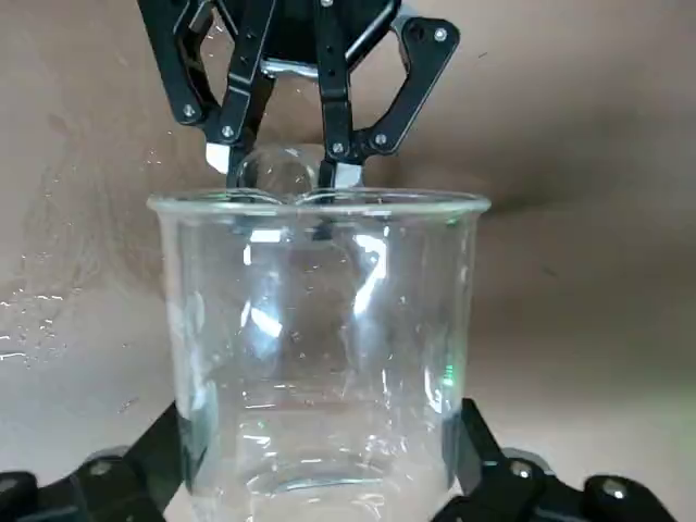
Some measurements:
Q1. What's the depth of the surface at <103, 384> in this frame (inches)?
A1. The depth is 13.6 inches.

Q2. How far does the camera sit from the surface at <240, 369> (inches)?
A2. It's 7.3 inches away.

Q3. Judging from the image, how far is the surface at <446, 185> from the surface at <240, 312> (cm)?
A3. Around 24.7 centimeters, point to point.

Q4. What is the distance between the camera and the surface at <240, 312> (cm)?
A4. 18.6 centimeters, roughly.

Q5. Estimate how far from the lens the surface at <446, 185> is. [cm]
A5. 37.2 centimeters, roughly.

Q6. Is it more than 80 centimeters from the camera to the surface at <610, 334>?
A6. No

